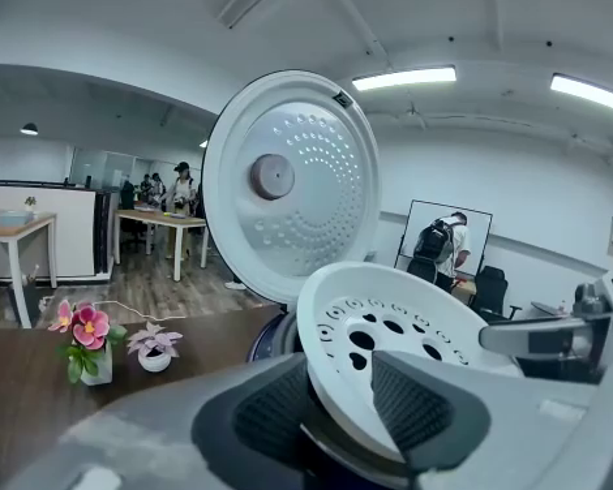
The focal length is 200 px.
Operator: Report the depth value at the surface at [457, 209].
Robot: 244cm.
Operator: Report the depth value at the surface at [262, 167].
Robot: 17cm.
Operator: Report the depth value at the surface at [398, 321].
Robot: 19cm.
